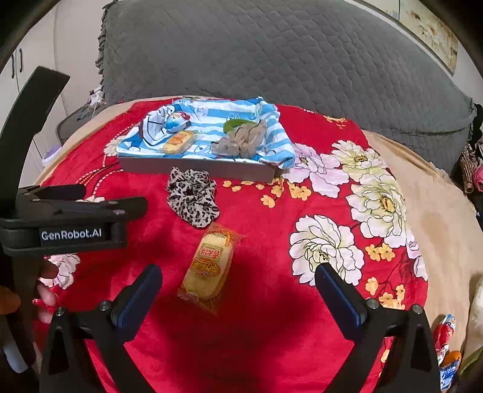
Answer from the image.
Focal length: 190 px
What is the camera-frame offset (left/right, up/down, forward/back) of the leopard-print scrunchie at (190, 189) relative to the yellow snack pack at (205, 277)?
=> left by 0.033 m, up by 0.098 m and forward by 0.071 m
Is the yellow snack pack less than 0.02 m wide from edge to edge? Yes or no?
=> no
